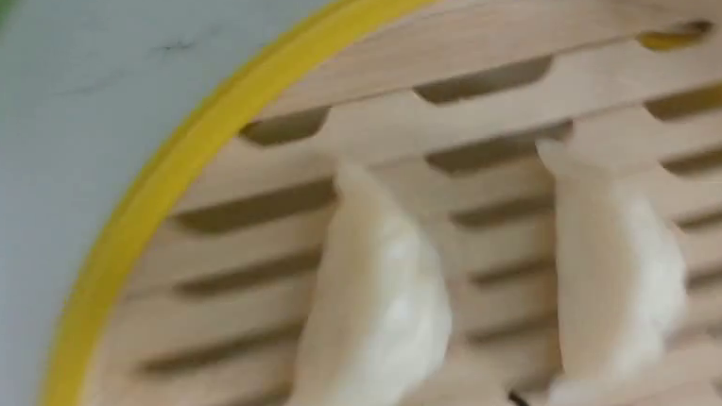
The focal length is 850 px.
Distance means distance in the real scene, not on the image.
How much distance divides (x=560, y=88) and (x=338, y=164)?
51 mm

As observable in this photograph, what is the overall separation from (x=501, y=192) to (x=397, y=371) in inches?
1.78

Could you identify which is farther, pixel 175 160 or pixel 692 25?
pixel 692 25

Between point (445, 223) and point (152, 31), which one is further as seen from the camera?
point (152, 31)

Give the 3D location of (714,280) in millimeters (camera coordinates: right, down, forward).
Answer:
(83, 18, 199)

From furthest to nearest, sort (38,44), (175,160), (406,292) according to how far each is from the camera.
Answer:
(38,44)
(406,292)
(175,160)

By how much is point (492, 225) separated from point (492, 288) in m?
0.014

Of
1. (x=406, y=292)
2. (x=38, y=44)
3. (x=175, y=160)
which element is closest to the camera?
(x=175, y=160)

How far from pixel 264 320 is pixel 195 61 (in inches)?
2.62

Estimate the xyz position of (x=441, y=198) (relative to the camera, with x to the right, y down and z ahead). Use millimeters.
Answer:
(17, -1, 182)

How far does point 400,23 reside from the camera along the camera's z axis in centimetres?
18.0

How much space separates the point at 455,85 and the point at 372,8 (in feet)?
0.124

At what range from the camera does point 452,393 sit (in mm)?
184

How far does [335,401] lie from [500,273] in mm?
46

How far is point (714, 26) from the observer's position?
192 mm

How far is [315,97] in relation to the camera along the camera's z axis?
180mm

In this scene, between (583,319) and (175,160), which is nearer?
(175,160)

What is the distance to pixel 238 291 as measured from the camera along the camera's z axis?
180 millimetres

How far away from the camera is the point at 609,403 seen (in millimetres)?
192

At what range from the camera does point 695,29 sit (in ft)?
0.635

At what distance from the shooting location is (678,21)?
0.630 feet

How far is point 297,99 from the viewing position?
17.9cm

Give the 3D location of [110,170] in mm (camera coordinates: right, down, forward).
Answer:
(-59, -8, 204)
